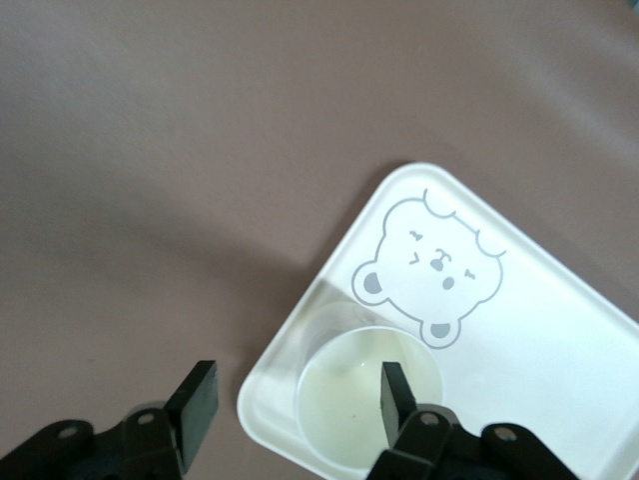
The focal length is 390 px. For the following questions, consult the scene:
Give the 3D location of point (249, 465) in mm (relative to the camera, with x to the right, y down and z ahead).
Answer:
(-53, 158, 275)

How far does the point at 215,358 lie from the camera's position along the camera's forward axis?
0.860 ft

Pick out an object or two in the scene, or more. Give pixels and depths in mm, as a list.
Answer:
- small off-white tumbler (352, 404): 229 mm

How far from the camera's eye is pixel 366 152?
26.0cm

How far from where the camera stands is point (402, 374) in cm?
14.3

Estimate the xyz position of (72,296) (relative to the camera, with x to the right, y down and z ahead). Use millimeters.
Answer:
(-159, 33, 244)

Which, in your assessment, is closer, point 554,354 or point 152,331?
point 152,331

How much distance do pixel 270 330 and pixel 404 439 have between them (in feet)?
0.57

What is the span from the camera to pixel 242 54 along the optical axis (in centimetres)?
24.1

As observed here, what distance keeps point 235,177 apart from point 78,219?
3.95 inches

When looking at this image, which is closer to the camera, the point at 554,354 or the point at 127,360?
the point at 127,360

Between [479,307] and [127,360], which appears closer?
[127,360]

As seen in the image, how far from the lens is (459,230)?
0.27 metres

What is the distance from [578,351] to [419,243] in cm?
15.8

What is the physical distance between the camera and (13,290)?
0.784 ft

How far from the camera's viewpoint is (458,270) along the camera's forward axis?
0.27m

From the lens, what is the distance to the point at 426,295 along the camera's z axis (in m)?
0.27

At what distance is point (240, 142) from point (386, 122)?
98 mm
